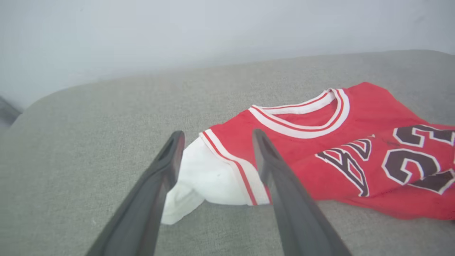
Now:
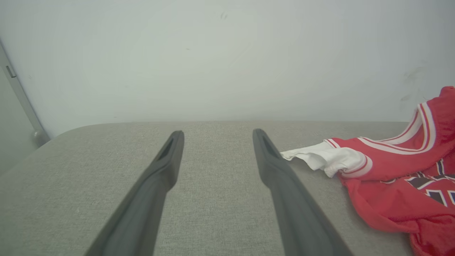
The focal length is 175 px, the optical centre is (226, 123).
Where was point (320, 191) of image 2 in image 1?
hidden
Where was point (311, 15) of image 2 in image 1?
out of view
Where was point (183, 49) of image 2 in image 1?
out of view
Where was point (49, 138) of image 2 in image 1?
[18, 111]
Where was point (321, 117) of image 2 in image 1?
[332, 47]
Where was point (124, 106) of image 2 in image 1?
[95, 57]
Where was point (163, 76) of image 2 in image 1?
[137, 8]
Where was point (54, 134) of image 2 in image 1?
[21, 105]
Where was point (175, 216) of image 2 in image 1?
[219, 209]
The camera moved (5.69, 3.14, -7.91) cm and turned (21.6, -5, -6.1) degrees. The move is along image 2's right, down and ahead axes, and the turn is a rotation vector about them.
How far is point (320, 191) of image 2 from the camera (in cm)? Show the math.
In image 1: hidden, so can't triangulate
Depth by eye: about 25.2 cm
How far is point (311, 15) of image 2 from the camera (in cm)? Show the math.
In image 1: out of view, so can't triangulate
Depth by eye: about 50.7 cm
